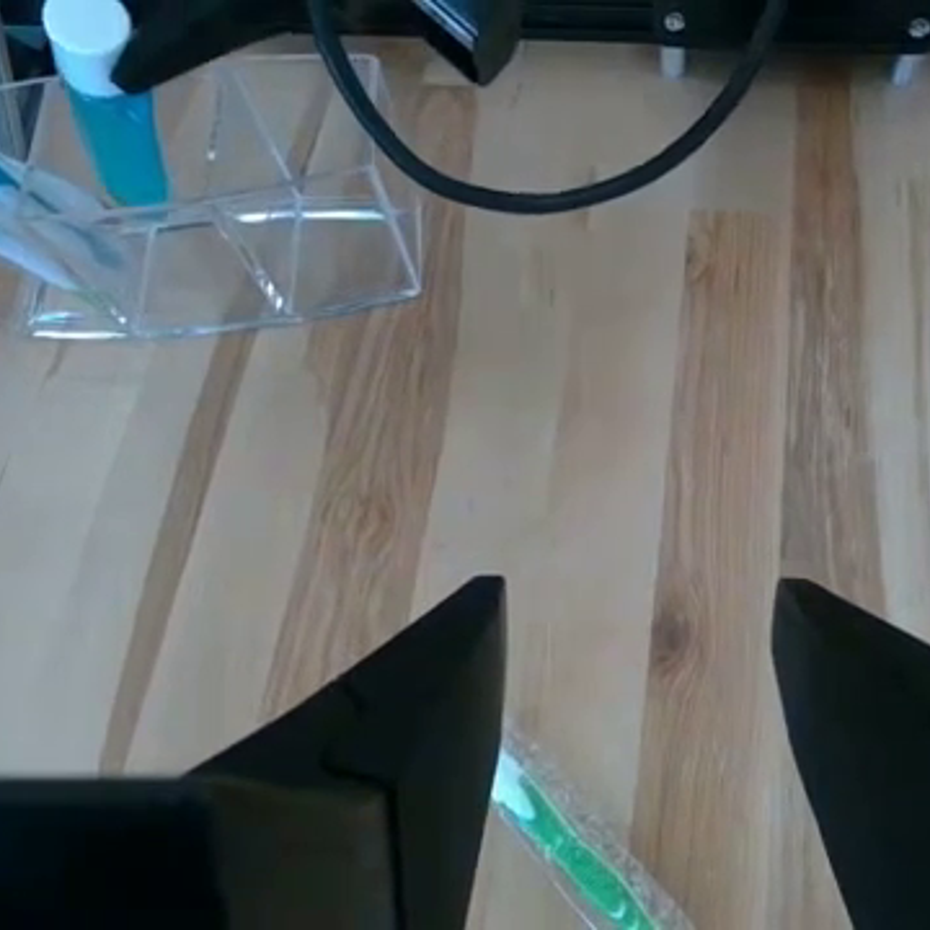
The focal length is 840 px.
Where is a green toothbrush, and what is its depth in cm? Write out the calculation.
Pixel: (574, 840)
Opposite edges: (554, 869), (605, 825)
Apparent size = √((605 - 554)² + (869 - 825)²) = 67 px
Physical size ≈ 2.2 cm
Depth = focal length · physical size / apparent size = 840 · 2.2 / 67 = 27.6 cm
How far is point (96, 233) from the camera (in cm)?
34.9
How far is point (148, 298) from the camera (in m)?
0.366
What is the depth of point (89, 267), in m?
0.340
